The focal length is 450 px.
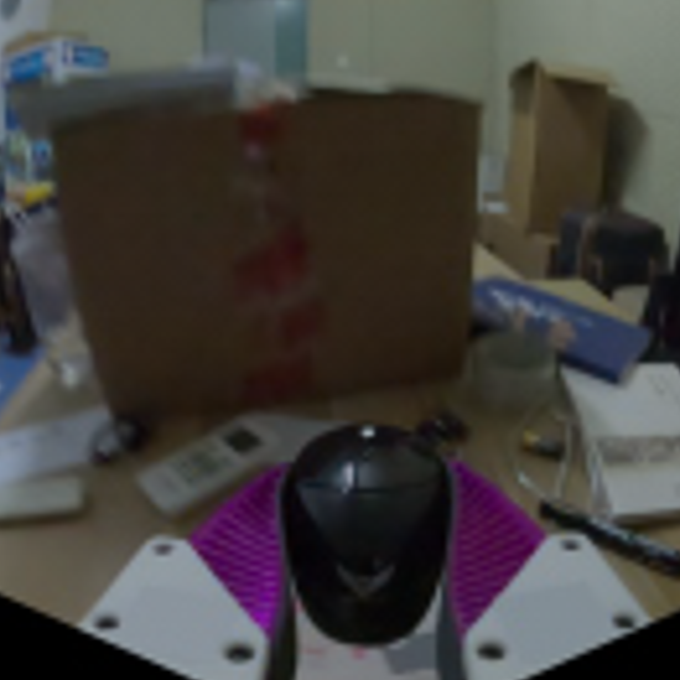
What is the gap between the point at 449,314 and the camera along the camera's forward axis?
0.489 meters

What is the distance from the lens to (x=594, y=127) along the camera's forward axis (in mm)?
1720

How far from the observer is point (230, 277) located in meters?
0.412

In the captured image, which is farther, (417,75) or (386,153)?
(417,75)

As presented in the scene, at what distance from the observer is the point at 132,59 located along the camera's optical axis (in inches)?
118.71

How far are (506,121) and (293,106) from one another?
374.2 cm

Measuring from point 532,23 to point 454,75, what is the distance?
99.7 cm

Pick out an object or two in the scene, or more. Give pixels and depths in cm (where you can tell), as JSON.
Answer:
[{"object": "dark rounded mouse", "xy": [365, 516]}, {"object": "cluttered table", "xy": [90, 547], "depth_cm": 30.6}]

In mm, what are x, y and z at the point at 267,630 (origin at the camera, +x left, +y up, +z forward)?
(15, -59, 77)

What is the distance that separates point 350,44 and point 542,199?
235.3 cm

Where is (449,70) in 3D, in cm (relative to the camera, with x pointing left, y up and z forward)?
(-93.2, 231.0, 333.8)

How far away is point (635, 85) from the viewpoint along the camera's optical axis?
1.568m

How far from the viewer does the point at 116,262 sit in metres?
0.380

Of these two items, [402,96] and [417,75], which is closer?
[402,96]

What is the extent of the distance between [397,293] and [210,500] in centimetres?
27.1

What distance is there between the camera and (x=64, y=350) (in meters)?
0.513

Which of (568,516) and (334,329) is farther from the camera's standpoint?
(334,329)

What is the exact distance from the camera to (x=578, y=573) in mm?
85
